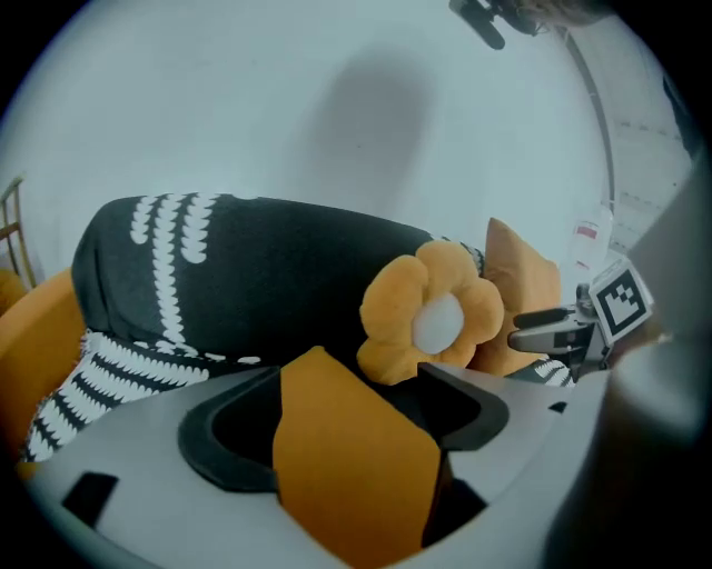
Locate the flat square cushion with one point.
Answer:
(350, 467)

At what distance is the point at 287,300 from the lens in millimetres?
258

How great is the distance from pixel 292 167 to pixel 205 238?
0.605 feet

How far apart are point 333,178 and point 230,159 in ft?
0.608

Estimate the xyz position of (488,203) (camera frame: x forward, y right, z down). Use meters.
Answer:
(0.353, 0.379, -0.226)

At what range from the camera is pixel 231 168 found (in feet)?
0.705

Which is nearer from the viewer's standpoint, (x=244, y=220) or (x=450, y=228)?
(x=244, y=220)

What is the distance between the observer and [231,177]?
0.726 feet

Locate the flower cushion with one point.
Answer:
(439, 317)

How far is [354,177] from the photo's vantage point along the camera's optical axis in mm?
272

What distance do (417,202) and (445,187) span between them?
0.085 metres

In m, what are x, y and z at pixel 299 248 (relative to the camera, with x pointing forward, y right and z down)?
(0.248, -0.078, -0.059)

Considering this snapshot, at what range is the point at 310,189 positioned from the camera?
26.4cm

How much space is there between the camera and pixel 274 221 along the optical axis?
232mm

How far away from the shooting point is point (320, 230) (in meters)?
0.253

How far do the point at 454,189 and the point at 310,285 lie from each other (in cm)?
38.0

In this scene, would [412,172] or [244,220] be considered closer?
[244,220]

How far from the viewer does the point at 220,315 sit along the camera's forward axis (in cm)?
23.5
